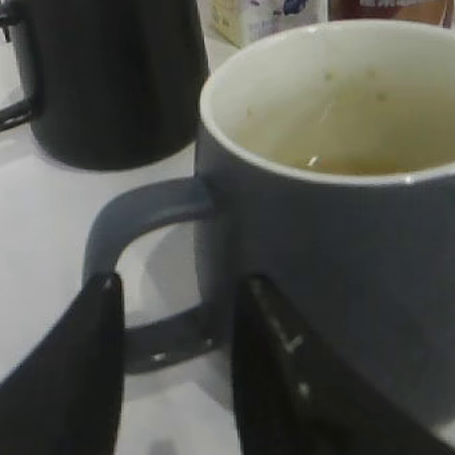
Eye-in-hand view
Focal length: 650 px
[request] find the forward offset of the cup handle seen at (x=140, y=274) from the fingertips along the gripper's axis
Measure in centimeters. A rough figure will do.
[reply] About 10 centimeters along the axis.
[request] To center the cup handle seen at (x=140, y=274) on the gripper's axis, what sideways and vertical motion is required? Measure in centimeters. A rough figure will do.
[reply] You'd move 1 centimeter to the left and 5 centimeters down.
